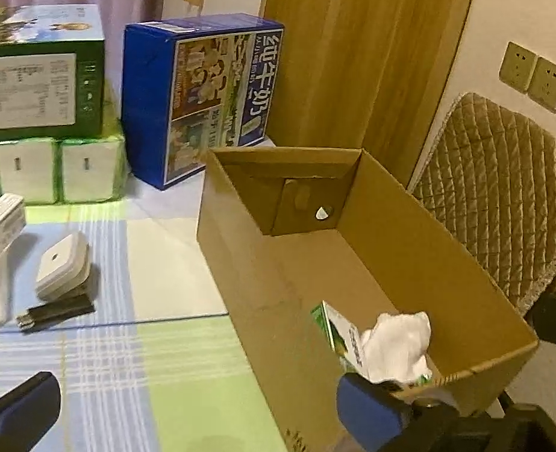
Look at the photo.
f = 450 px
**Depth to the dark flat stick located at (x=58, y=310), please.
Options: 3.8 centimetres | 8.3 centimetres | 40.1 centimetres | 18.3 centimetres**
40.1 centimetres

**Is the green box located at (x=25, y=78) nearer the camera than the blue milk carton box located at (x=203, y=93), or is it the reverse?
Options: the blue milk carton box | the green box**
the green box

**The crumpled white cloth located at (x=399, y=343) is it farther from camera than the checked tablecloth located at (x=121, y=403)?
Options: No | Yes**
Yes

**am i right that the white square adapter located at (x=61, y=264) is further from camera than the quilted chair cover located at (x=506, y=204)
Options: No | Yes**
No

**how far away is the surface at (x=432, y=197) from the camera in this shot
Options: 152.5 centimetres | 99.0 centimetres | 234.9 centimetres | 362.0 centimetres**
99.0 centimetres

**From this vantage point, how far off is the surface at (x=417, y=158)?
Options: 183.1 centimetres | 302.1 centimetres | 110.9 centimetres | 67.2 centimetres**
110.9 centimetres

